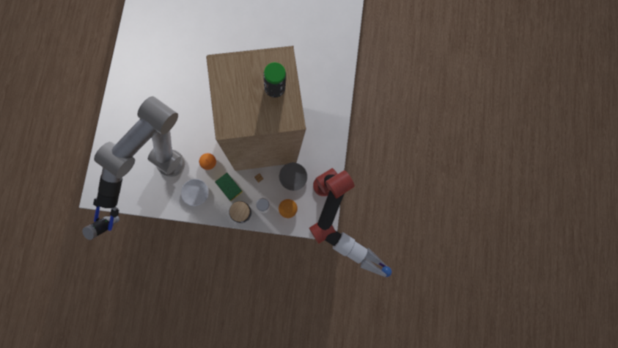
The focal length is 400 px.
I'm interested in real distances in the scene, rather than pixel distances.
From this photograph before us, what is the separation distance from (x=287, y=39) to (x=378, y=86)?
109.6cm

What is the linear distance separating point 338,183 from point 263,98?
0.401 meters

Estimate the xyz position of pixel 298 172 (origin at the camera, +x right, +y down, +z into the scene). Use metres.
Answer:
(-0.045, -0.005, 1.747)

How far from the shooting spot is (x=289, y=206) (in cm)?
165.1

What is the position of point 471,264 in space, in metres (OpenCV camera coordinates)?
(1.059, 0.589, 2.635)

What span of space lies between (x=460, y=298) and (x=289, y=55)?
2.065m

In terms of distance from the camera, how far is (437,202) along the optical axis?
268.1 cm

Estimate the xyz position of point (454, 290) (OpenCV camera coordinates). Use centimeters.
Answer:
(93.7, 74.7, 260.0)

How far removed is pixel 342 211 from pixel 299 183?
3.093 ft

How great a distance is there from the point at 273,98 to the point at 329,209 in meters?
0.473

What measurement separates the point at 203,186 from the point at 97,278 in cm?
126.0

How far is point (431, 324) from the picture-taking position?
2.554 metres

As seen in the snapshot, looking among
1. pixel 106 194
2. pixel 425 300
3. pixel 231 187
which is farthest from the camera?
pixel 425 300

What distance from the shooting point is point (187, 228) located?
99.22 inches

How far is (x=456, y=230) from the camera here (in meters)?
2.661

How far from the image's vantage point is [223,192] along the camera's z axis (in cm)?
167.2

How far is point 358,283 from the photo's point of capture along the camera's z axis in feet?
8.389

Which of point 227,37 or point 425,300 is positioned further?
point 425,300

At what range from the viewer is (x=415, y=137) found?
2.738 metres

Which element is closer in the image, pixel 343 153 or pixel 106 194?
pixel 106 194

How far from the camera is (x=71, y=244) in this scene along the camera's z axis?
2.447 m

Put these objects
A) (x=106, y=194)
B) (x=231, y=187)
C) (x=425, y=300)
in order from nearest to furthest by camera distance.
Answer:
(x=106, y=194)
(x=231, y=187)
(x=425, y=300)
